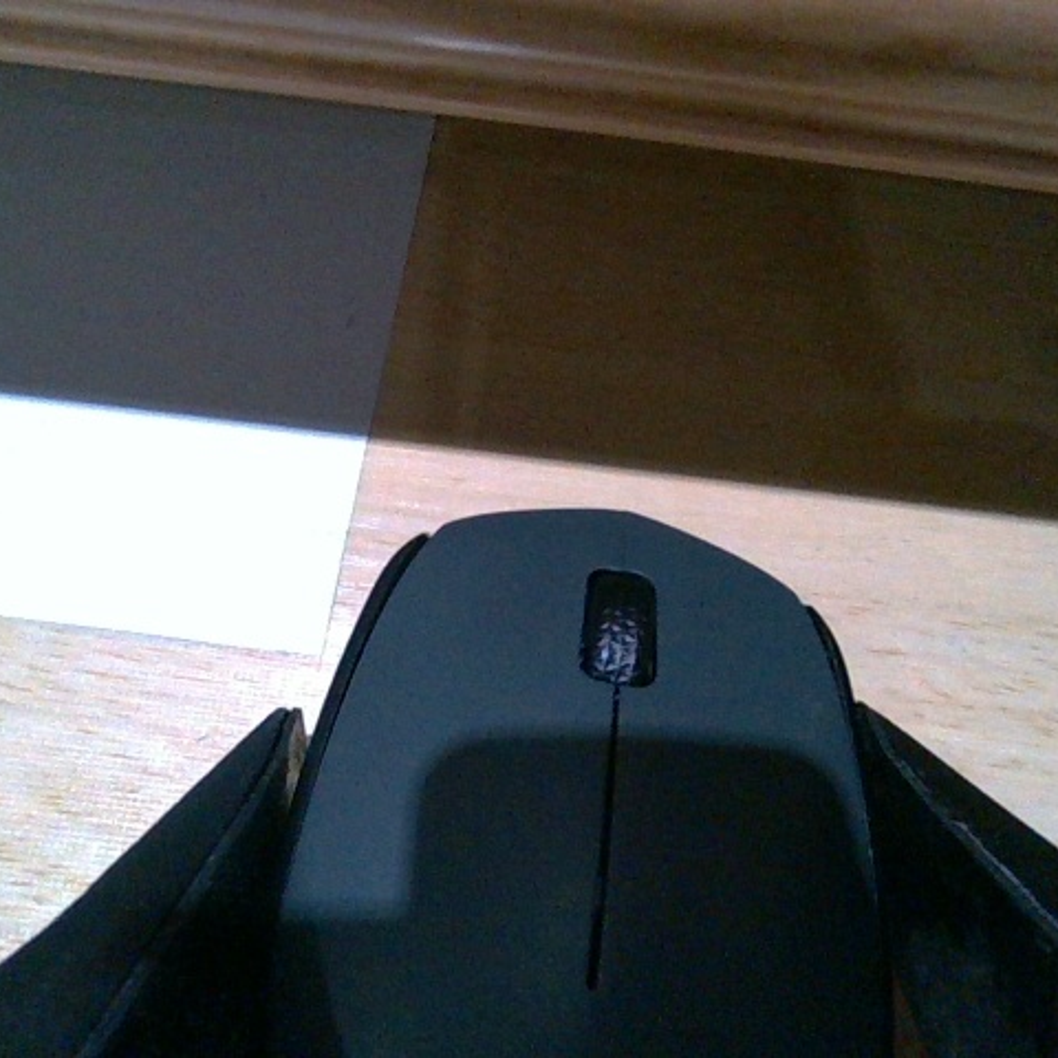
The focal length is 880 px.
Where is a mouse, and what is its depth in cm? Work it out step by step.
Position in the image: (578, 836)
Edges: (298, 783), (860, 783)
Apparent span = 860 - 298 = 562 px
True span ≈ 5.6 cm
Distance = focal length * true span / apparent span = 880 * 5.6 / 562 = 8.8 cm
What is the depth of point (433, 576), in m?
0.100
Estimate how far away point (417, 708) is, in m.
0.089
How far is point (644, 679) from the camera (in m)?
0.091
